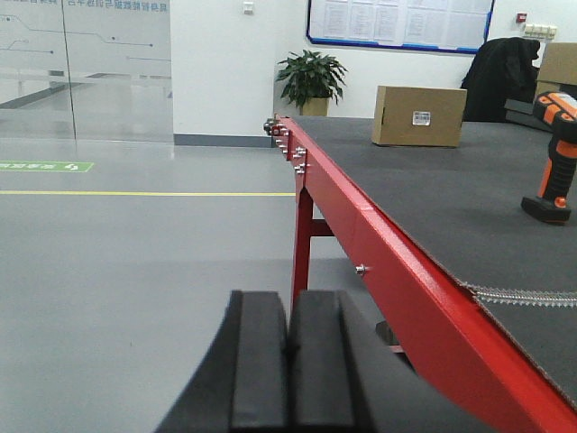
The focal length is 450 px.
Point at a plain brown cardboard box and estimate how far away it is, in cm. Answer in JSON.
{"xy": [395, 128], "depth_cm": 107.2}
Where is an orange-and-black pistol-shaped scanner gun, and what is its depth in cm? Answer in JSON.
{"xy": [547, 101], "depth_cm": 68.9}
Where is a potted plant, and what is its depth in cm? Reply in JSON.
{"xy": [313, 76], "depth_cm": 418.8}
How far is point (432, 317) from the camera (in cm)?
45.1
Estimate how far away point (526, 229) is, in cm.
66.2
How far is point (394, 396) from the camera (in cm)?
7.8
